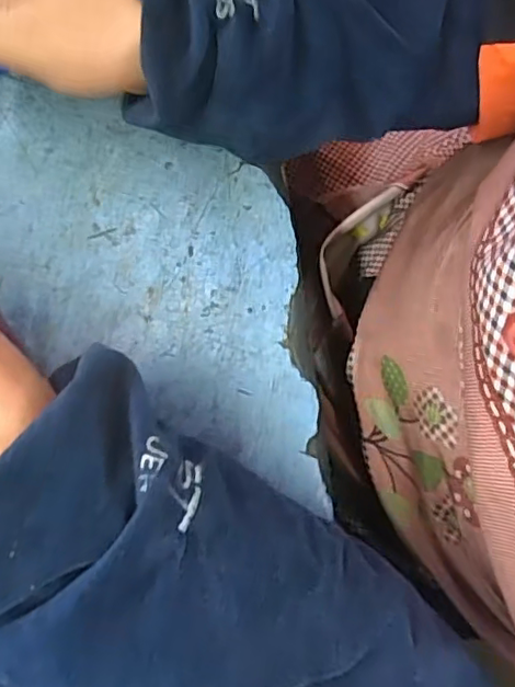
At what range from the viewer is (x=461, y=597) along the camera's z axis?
1.283ft

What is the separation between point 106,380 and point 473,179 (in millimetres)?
271

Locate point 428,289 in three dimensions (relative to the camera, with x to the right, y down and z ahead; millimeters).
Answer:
(98, -35, 361)

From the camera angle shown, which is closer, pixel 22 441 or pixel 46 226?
pixel 22 441

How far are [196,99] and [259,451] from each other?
17.9 cm

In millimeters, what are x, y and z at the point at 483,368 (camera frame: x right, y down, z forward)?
(86, 5, 248)

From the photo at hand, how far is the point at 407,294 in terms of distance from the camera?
0.37 metres

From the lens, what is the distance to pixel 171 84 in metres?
0.27

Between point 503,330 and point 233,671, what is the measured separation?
143 mm

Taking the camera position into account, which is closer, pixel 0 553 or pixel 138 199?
pixel 0 553

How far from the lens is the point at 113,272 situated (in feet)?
1.14

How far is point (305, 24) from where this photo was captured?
0.899 ft

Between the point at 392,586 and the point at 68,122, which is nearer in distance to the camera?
the point at 392,586

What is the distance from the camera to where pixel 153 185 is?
351 millimetres

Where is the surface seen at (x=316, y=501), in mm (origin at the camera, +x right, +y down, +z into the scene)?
(29, 69, 336)

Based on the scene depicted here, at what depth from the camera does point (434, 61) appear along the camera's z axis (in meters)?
0.30

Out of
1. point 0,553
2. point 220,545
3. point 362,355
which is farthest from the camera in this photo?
point 362,355

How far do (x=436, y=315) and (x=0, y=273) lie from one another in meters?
0.24

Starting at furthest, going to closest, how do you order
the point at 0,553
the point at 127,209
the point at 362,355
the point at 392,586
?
the point at 362,355 → the point at 127,209 → the point at 392,586 → the point at 0,553

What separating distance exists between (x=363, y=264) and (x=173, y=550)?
0.32m

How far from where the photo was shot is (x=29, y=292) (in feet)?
1.14

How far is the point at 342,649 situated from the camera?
9.80 inches

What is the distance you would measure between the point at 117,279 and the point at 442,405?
186mm
